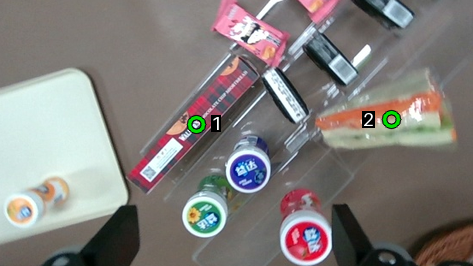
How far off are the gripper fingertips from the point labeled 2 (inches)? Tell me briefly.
Approximately 9.1 inches.

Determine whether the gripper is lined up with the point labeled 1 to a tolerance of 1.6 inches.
No.

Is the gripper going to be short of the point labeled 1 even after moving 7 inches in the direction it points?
Yes.

